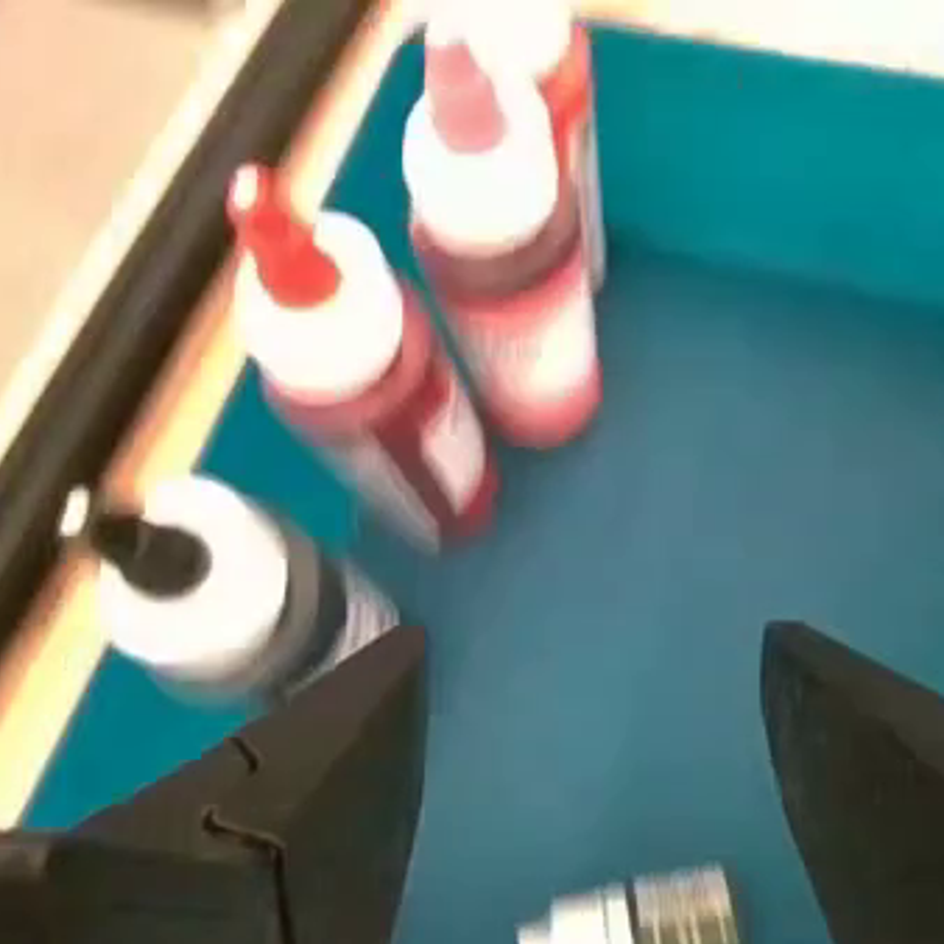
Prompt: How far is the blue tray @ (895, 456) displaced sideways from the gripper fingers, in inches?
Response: 3.4 inches right

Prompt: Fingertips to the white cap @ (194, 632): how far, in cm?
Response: Around 6.9 centimetres

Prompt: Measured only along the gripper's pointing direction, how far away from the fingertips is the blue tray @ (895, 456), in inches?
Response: Around 5.0 inches

